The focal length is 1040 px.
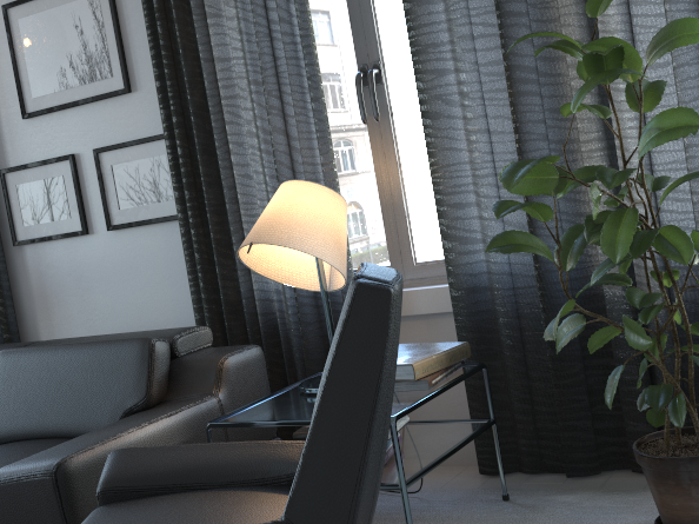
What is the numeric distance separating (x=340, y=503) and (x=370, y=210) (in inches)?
72.0

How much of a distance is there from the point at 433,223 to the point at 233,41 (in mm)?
923

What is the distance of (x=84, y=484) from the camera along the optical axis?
2615 mm

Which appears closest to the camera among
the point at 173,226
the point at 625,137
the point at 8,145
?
the point at 625,137

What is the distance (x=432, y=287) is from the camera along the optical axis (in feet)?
11.2

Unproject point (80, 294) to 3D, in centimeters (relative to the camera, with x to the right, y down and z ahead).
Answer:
(-109, 13, 425)

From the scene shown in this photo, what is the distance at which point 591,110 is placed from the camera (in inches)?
99.0

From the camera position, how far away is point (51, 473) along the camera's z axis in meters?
2.58

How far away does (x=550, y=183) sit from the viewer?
7.93ft

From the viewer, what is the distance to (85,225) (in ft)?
13.7

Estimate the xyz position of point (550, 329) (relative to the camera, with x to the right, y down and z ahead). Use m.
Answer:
(0.46, 0.16, 2.42)

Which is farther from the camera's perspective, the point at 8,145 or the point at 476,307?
the point at 8,145

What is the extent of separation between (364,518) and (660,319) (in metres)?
1.36

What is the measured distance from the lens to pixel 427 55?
3191 millimetres

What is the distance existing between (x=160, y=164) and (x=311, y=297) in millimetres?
857

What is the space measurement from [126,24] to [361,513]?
8.49 ft

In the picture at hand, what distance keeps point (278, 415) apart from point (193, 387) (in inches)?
18.1

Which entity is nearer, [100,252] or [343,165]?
[343,165]

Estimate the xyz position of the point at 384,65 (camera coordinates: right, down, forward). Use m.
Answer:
(0.12, -0.65, 3.45)

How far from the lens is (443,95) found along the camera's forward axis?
126 inches

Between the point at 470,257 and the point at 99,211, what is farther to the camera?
the point at 99,211

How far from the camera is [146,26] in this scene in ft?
12.3

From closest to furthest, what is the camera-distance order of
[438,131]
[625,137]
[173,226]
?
1. [625,137]
2. [438,131]
3. [173,226]
